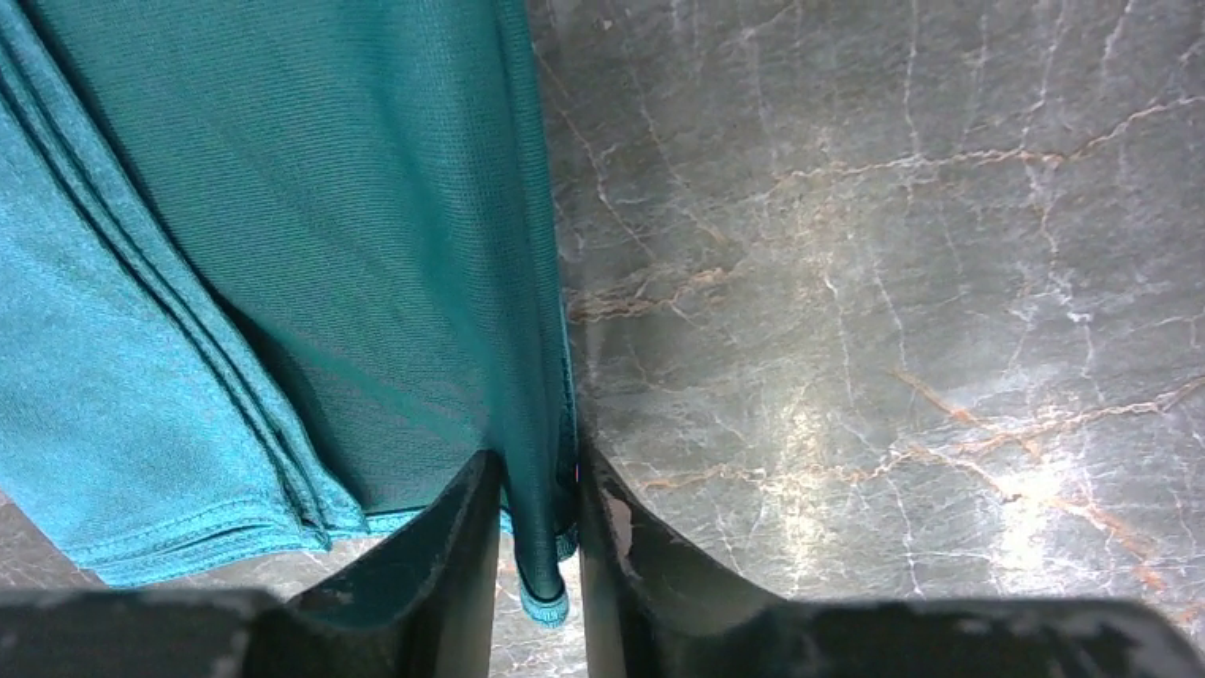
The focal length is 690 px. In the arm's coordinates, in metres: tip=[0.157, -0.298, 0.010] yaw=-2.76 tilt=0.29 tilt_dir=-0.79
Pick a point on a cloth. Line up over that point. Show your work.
Cloth: pixel (284, 149)
Where the gripper would land: (535, 468)
Offset right in the picture ≈ -0.041 m
Offset up in the picture ≈ 0.068 m
Picture right, in the arm's axes = (cos(yaw), sin(yaw)) = (cos(-2.76), sin(-2.76)) = (-0.928, -0.372)
Picture up, in the arm's axes = (-sin(yaw), cos(yaw)) = (0.372, -0.928)
Move = offset right · picture right + offset up · picture up = -0.041 · (-0.928, -0.372) + 0.068 · (0.372, -0.928) = (0.063, -0.048) m
New position = tip + move = (0.157, -0.298) + (0.063, -0.048) = (0.220, -0.346) m
Distance to move = √(0.063² + (-0.048)²) = 0.079 m
Lined up already (within 0.02 m)? 0.079 ≥ 0.02, so no
